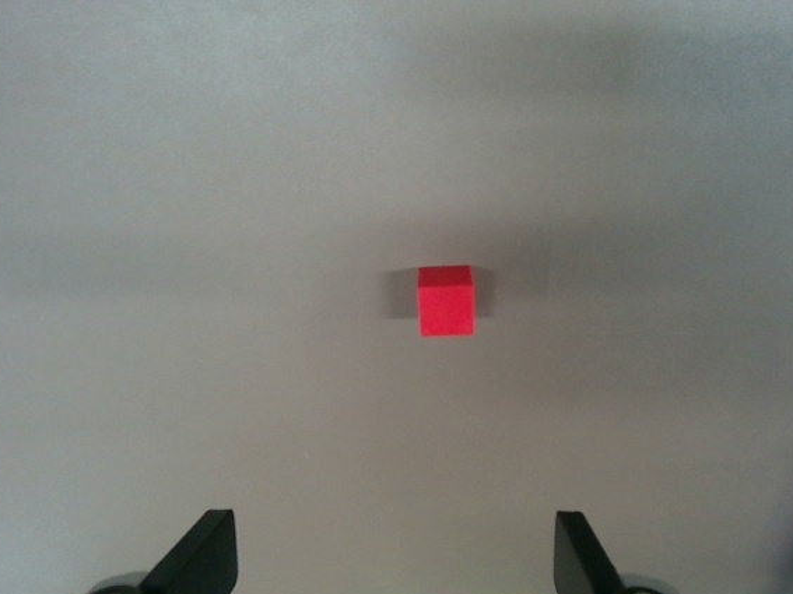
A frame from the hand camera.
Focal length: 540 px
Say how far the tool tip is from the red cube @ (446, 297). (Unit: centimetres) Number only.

19.4

